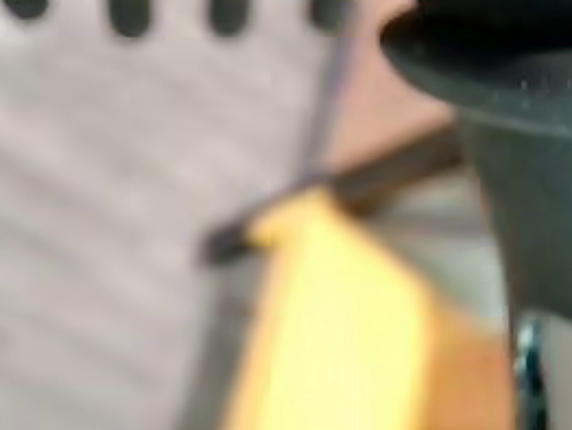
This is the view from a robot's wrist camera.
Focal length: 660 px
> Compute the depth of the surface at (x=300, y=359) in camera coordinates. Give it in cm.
53.5 centimeters.
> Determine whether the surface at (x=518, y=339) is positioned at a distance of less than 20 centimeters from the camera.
Yes.
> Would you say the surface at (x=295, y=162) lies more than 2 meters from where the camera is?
No.
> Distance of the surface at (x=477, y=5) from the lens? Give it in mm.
73 millimeters.
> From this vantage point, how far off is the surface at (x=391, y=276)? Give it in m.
0.619 meters.
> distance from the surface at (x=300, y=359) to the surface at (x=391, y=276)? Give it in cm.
13.0 centimeters.
